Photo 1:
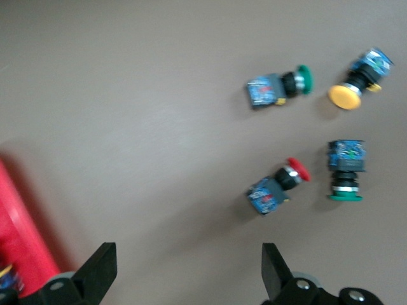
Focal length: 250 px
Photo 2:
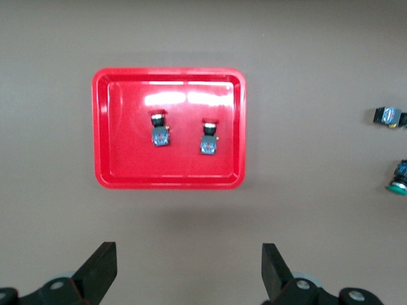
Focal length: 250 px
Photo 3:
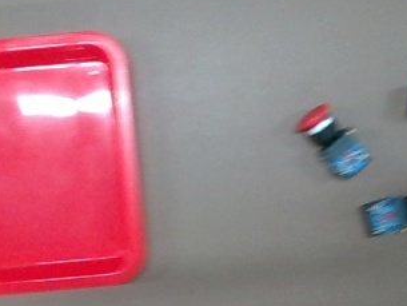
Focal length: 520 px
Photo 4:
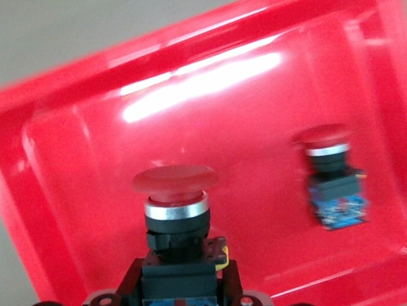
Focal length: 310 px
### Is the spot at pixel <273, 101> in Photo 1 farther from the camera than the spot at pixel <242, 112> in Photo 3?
no

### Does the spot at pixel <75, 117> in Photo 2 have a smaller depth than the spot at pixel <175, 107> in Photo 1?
no

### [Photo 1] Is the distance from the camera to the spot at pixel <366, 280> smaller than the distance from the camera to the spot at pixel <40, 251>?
no

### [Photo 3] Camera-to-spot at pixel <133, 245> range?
~53.3 cm

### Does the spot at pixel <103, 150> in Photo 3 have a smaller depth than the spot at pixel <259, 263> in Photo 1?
no

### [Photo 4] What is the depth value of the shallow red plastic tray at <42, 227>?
~25.0 cm

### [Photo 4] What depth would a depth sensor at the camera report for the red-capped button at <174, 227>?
~12.5 cm

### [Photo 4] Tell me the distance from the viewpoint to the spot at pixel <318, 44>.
~24.6 cm

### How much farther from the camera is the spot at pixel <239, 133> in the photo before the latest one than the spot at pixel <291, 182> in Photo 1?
27.0 cm

